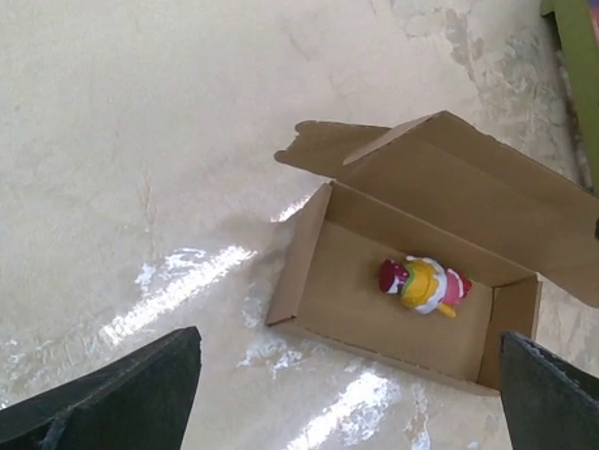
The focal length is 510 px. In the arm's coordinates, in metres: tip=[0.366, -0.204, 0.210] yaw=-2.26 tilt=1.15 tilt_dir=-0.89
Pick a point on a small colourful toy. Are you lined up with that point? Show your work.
Small colourful toy: pixel (428, 287)
Going straight down, the gripper lands at: (227, 369)
Error right in the picture: about 0.127 m
Error up in the picture: about 0.058 m
Picture right, in the arm's axes = (cos(yaw), sin(yaw)) = (cos(-2.26), sin(-2.26)) = (-0.636, -0.772)
Picture up, in the arm's axes = (-sin(yaw), cos(yaw)) = (0.772, -0.636)
Move = error right * picture right + error up * picture up = 0.127 * (-0.636, -0.772) + 0.058 * (0.772, -0.636) = (-0.036, -0.135) m
Goal = tip + move = (0.366, -0.204) + (-0.036, -0.135) = (0.330, -0.339) m
Distance to move = sqrt((-0.036)^2 + (-0.135)^2) = 0.140 m
Lined up (within 0.02 m)? 0.140 >= 0.02, so no
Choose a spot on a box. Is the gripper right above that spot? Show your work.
Box: pixel (428, 186)
Going straight down, the gripper lands at: (227, 369)
Error right in the picture: about 0.088 m
Error up in the picture: about 0.101 m
Picture right, in the arm's axes = (cos(yaw), sin(yaw)) = (cos(-2.26), sin(-2.26)) = (-0.636, -0.772)
Picture up, in the arm's axes = (-sin(yaw), cos(yaw)) = (0.772, -0.636)
Move = error right * picture right + error up * picture up = 0.088 * (-0.636, -0.772) + 0.101 * (0.772, -0.636) = (0.022, -0.132) m
Goal = tip + move = (0.366, -0.204) + (0.022, -0.132) = (0.388, -0.336) m
Distance to move = sqrt(0.022^2 + (-0.132)^2) = 0.134 m
Lined up (within 0.02 m)? 0.134 >= 0.02, so no
